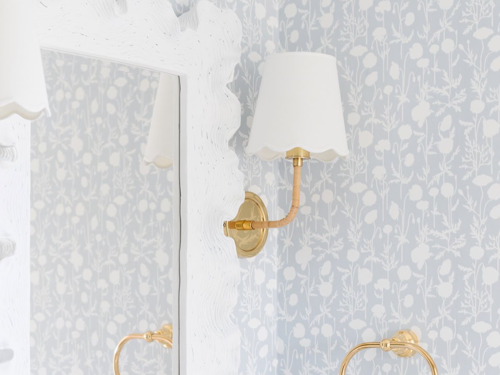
<question>I'm about to grab the white scalloped lampshade located at (299, 107). How wide is it? Give it in metres. Digits only.</question>
<answer>0.16</answer>
<question>In this picture, how far from the camera is the gold towel ring located at (398, 348)? Give it in metres. Digits only.</question>
<answer>2.45</answer>
